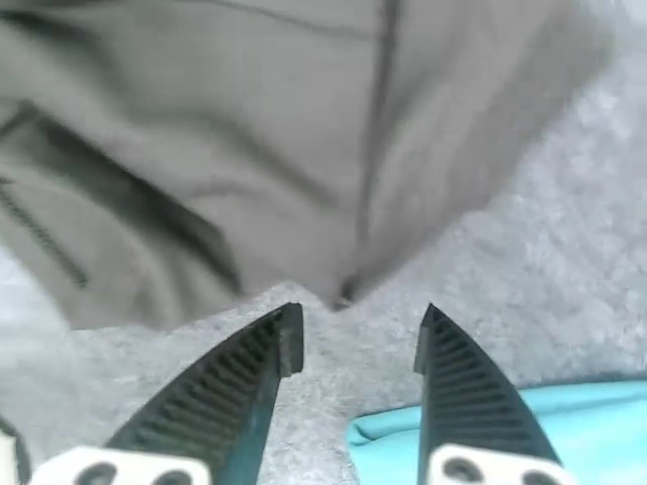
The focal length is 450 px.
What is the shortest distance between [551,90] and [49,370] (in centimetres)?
22.2

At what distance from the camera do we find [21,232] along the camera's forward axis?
0.17m

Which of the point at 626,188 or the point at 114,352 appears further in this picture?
the point at 114,352

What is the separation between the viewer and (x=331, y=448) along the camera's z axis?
0.717ft

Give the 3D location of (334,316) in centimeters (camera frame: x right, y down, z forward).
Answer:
(0.0, 3.0, 18.7)

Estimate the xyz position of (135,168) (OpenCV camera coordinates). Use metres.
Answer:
(-0.068, -0.026, 0.158)

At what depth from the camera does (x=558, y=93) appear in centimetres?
15.1

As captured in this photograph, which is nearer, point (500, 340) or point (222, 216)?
point (222, 216)

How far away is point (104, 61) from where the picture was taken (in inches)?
5.69

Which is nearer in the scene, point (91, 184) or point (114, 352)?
point (91, 184)

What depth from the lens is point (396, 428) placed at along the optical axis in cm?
20.4

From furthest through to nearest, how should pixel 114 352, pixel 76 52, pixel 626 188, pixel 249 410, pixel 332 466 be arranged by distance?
pixel 332 466 > pixel 114 352 > pixel 626 188 > pixel 76 52 > pixel 249 410

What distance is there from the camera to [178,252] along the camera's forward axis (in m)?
0.17

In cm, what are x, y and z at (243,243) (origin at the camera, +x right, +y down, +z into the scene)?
(-3.4, 0.0, 17.2)

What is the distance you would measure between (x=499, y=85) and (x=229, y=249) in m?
0.11

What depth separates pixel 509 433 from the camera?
8.2 cm

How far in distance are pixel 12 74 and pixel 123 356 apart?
0.368ft

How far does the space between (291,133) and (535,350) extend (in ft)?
0.45

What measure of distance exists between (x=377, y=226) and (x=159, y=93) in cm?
8.7

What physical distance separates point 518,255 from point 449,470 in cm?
11.8

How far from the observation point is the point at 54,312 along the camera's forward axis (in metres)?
0.18

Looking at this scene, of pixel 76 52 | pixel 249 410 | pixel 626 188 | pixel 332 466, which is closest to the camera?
pixel 249 410

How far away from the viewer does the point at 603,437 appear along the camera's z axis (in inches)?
7.45
